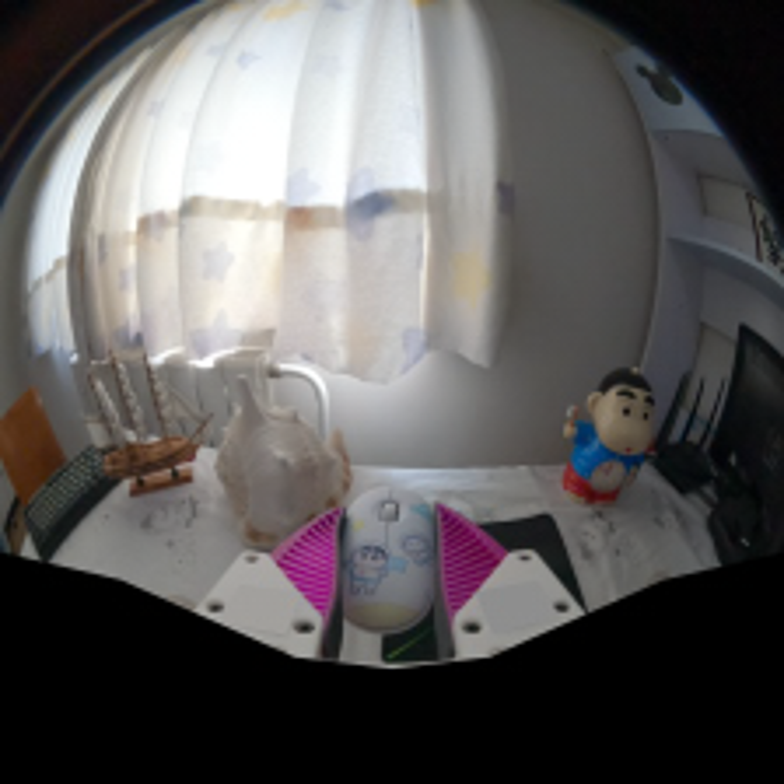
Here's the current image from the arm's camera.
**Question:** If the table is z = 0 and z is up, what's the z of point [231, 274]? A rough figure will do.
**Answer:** 11in.

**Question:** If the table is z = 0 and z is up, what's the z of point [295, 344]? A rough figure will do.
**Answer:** 6in.

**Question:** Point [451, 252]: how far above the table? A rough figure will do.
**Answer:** 13in.

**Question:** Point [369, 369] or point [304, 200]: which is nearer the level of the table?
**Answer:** Point [369, 369].

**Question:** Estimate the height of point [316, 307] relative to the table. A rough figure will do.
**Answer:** 9in.

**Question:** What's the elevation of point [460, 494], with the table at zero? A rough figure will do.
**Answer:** 0in.

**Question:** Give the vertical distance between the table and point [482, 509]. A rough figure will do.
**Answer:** 0in.

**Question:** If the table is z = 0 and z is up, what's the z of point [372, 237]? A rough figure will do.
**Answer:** 14in.

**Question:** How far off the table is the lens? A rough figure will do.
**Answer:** 13in.

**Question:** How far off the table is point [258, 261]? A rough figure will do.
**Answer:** 12in.

